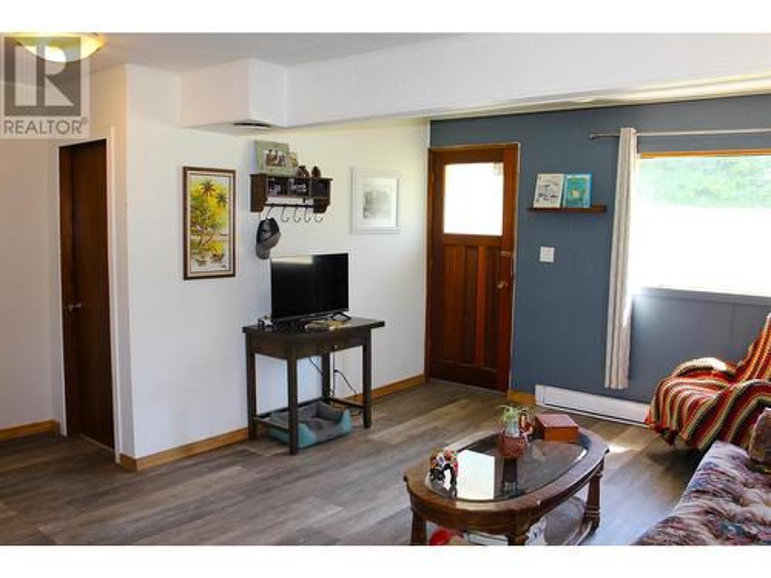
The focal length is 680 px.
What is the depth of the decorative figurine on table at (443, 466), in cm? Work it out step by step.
Opposite edges: (443, 449), (443, 484)
Actual size ≈ 14.3 cm
Size in pixels = 484 - 449 = 35 px
Depth = focal length × actual size / size in pixels = 680 × 14.3 / 35 = 277.8 cm
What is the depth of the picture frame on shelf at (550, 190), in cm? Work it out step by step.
Opposite edges: (548, 173), (548, 208)
Actual size ≈ 26.8 cm
Size in pixels = 208 - 173 = 35 px
Depth = focal length × actual size / size in pixels = 680 × 26.8 / 35 = 520.7 cm
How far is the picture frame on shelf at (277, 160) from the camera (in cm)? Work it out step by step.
Opposite edges: (255, 160), (296, 160)
Actual size ≈ 26.8 cm
Size in pixels = 296 - 255 = 41 px
Depth = focal length × actual size / size in pixels = 680 × 26.8 / 41 = 444.5 cm
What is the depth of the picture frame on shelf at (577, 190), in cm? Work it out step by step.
Opposite edges: (577, 173), (577, 208)
Actual size ≈ 25.4 cm
Size in pixels = 208 - 173 = 35 px
Depth = focal length × actual size / size in pixels = 680 × 25.4 / 35 = 493.5 cm
